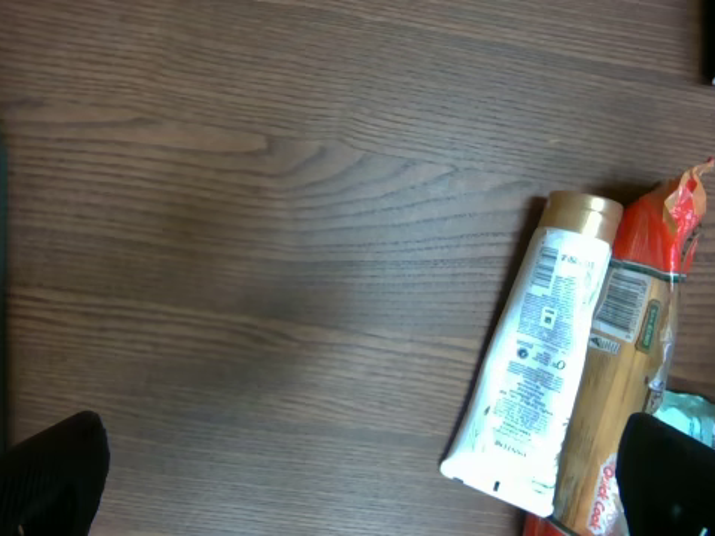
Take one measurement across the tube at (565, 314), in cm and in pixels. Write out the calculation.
Actual span: about 21.5 cm
Endpoints: (493, 496), (611, 201)
Span in pixels = sqrt((611 - 493)^2 + (496 - 201)^2) = 318 px
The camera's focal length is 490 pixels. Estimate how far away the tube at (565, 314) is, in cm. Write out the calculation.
Distance from the camera = focal length * actual span / span in pixels = 490 * 21.5 / 318 = 33.1 cm
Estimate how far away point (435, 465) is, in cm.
35.2
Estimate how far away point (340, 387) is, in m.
0.342
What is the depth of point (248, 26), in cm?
32.1
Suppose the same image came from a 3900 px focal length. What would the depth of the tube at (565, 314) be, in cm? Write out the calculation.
Distance from the camera = focal length * actual span / span in pixels = 3900 * 21.5 / 318 = 263.7 cm
